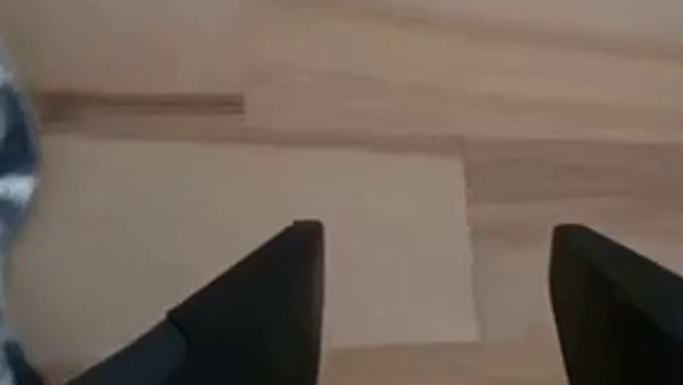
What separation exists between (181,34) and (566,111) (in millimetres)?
94

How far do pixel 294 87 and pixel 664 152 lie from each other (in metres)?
0.097

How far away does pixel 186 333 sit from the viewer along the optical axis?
0.072 metres

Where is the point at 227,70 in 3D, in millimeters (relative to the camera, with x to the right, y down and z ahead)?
(-24, -26, 168)

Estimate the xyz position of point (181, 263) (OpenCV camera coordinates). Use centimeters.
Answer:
(-3.2, 1.4, 15.9)

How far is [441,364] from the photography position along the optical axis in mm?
171

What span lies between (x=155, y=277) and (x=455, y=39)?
0.287 ft

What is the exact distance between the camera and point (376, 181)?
0.568 ft

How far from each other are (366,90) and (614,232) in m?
0.070

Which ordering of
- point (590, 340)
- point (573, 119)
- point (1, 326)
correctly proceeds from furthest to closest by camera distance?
point (573, 119) → point (1, 326) → point (590, 340)

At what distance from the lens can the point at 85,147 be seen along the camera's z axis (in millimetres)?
158

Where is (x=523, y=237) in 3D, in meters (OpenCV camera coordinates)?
(0.042, 0.010, 0.181)

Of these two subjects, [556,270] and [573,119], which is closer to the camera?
[556,270]

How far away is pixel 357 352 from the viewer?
0.546ft

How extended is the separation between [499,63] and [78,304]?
108 millimetres

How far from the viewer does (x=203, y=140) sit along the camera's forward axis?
0.164m

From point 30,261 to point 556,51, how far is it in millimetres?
129

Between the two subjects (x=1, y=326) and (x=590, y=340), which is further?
(x=1, y=326)

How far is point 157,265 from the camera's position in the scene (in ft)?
0.518

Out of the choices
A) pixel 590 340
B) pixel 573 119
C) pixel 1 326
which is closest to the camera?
pixel 590 340

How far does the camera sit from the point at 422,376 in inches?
6.67

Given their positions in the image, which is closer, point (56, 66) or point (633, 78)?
point (56, 66)

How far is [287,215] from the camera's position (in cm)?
16.7
